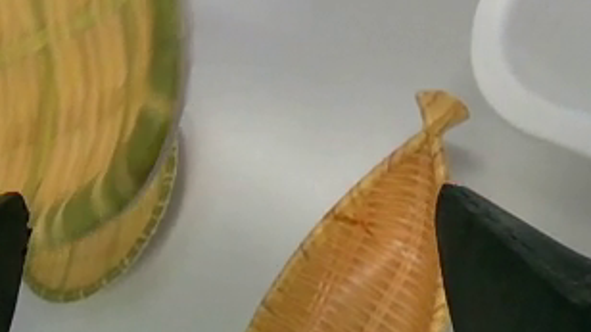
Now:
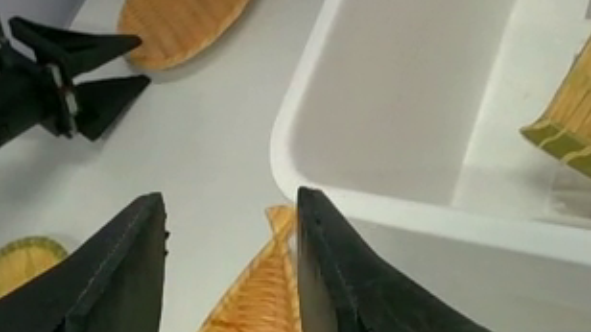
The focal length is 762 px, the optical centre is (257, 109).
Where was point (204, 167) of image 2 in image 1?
[332, 23]
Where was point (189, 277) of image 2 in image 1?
[305, 151]
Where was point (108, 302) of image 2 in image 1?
on the gripper
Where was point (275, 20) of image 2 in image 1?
out of view
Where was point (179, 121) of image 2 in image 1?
out of view
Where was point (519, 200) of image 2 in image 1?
out of view
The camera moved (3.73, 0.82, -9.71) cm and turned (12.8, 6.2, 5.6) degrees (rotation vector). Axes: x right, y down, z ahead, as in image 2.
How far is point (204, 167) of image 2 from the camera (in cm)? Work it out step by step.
Same point in image 1: (332, 23)
Lens distortion: small
With the camera's turn undone = (332, 23) rotated by (-12.8, -6.2, -5.6) degrees = (249, 191)
Parallax in x = 249 - 204 = 45 px
Pixels from centre = 249 - 257 = -8 px
Depth = (focal length * move right - pixels from centre * move ahead) / parallax = (762 * 3.73 - (-8) * (-9.71)) / 45 = (2842.26 - 77.68) / 45 = 2764.58 / 45 = 61.4 cm
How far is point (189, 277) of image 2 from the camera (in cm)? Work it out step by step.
Same point in image 1: (305, 151)
Lens distortion: small
With the camera's turn undone = (305, 151) rotated by (-12.8, -6.2, -5.6) degrees = (235, 326)
Parallax in y = 326 - 277 = 49 px
Pixels from centre = 326 - 109 = 217 px
Depth = (focal length * move down - pixels from centre * move ahead) / parallax = (762 * 0.82 - 217 * (-9.71)) / 49 = (624.84 - (-2107.07)) / 49 = 2731.91 / 49 = 55.8 cm
